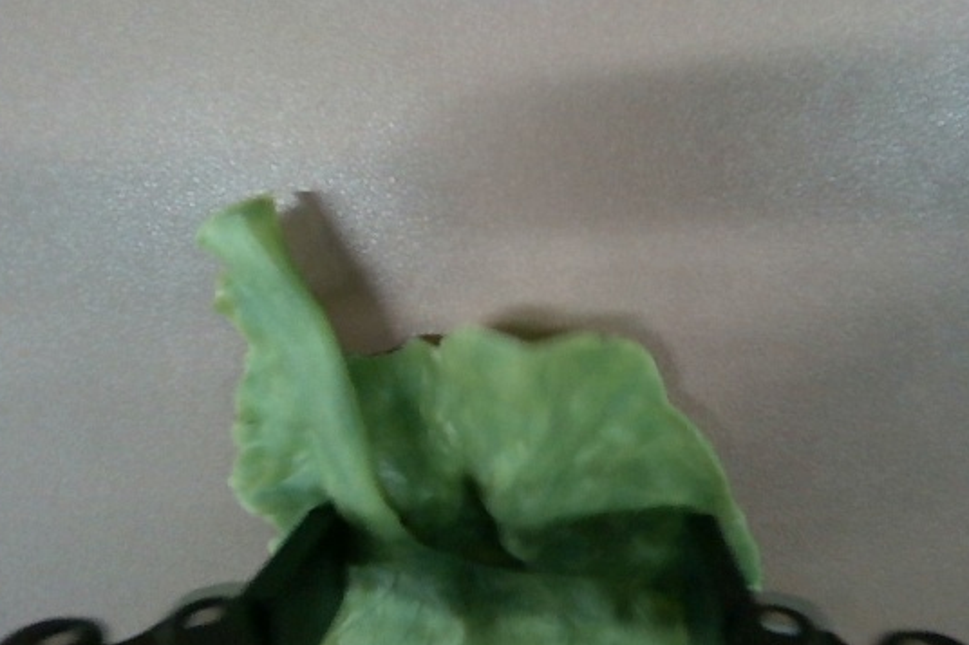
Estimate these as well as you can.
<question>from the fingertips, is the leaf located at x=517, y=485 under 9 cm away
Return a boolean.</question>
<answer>true</answer>
